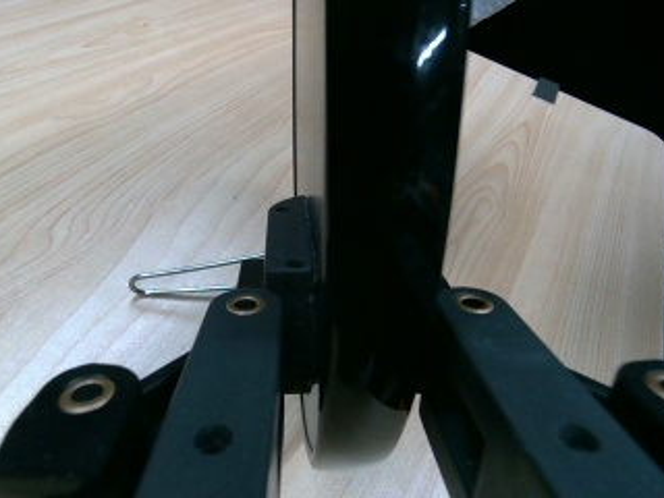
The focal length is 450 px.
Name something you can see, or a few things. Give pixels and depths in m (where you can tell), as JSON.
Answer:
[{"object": "bag", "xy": [384, 187], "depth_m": 0.062}, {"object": "thin wire clip", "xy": [187, 281]}]

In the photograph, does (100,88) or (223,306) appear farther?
(100,88)

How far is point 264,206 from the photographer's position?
25.0cm

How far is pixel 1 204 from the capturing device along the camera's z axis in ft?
0.677

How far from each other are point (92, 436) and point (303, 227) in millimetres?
66

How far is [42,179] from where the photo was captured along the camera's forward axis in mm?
223

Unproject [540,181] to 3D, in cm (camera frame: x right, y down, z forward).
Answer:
(14.9, -4.9, 33.5)

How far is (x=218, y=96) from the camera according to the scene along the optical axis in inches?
12.32

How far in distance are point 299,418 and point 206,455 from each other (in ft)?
0.442

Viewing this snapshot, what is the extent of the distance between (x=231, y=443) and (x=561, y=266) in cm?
27.0

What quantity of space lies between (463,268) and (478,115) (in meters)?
0.182

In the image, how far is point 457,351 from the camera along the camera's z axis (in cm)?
7.2

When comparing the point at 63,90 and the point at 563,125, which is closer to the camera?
the point at 63,90

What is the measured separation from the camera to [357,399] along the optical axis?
8.0 cm

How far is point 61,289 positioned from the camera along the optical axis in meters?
0.185

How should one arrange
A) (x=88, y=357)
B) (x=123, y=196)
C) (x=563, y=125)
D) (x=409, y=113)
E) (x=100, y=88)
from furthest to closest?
(x=563, y=125) > (x=100, y=88) > (x=123, y=196) > (x=88, y=357) > (x=409, y=113)

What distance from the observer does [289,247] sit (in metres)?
0.095

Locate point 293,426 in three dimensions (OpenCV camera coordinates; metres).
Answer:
(-0.015, 0.069, 0.173)
